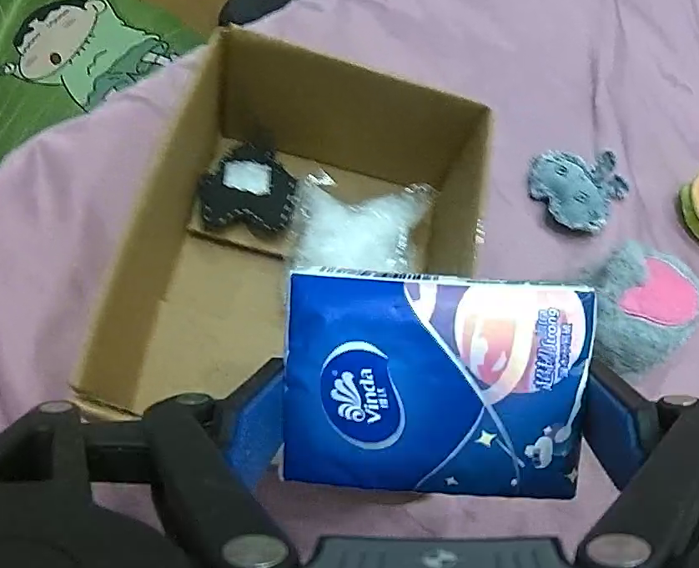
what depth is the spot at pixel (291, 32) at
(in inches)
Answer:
The depth is 16.9 in.
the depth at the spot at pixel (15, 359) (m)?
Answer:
It's roughly 0.304 m from the lens.
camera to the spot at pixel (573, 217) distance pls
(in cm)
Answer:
I'd estimate 39.7 cm.
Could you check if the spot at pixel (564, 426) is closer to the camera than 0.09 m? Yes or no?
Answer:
no
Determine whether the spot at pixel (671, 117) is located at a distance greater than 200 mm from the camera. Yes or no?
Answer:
yes
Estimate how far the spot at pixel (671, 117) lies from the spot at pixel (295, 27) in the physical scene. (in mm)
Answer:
Looks like 327 mm.
